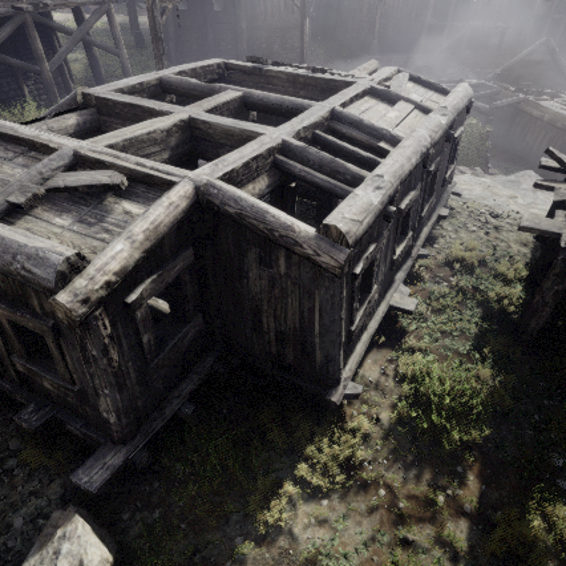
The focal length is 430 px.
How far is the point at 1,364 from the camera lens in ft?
23.1

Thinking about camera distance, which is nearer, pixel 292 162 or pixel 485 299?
pixel 292 162

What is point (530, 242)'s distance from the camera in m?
11.9

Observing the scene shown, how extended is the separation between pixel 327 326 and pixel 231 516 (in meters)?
3.06

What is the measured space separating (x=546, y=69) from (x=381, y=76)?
97.6 ft

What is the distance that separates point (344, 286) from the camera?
606cm

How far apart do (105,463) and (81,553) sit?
150 cm

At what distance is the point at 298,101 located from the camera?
950 cm

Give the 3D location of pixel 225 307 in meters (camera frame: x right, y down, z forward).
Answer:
(-0.96, 0.43, 7.31)

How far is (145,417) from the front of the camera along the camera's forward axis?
6.56 metres

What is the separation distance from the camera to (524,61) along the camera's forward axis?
3141 cm

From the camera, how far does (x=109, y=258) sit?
206 inches

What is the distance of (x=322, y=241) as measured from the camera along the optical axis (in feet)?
18.8

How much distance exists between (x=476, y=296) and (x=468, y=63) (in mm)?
39761

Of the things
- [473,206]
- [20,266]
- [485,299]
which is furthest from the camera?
[473,206]

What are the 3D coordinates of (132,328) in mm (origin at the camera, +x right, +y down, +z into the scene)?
(-2002, 628, 5865)

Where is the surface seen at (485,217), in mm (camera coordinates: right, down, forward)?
(6431, -2064, 13067)

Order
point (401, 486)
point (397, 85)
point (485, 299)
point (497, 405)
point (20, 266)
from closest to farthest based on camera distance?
point (20, 266) → point (401, 486) → point (497, 405) → point (485, 299) → point (397, 85)

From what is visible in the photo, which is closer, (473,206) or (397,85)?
(397,85)

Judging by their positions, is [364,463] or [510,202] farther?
[510,202]

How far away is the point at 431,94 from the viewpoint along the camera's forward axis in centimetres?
1167

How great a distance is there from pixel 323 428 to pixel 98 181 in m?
5.18

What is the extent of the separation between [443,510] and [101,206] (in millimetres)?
6621
